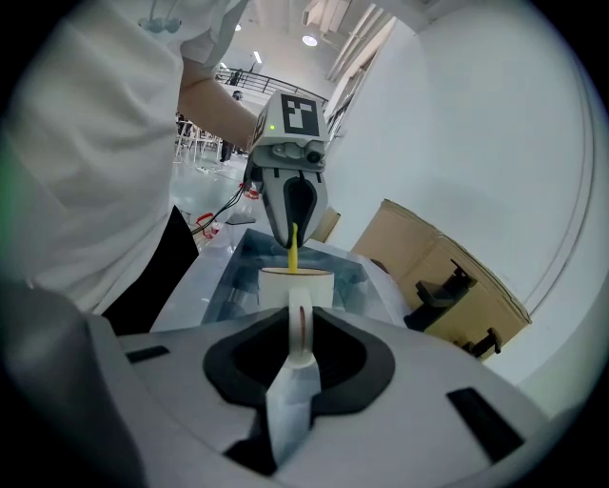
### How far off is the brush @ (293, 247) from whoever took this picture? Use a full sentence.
From where the picture was taken, the brush @ (293, 247) is about 18.1 centimeters away.

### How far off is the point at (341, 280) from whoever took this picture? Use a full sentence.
From where the picture was taken, the point at (341, 280) is about 43.9 centimeters away.

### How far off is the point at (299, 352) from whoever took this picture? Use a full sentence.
From where the picture was taken, the point at (299, 352) is about 9.0 centimeters away.

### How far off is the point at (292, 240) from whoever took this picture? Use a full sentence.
From where the picture was taken, the point at (292, 240) is about 17.8 centimeters away.

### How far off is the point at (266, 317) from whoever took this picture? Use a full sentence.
From where the picture was taken, the point at (266, 317) is about 8.8 centimeters away.

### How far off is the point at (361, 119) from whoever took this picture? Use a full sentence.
From where the picture was taken, the point at (361, 119) is about 109.8 centimeters away.

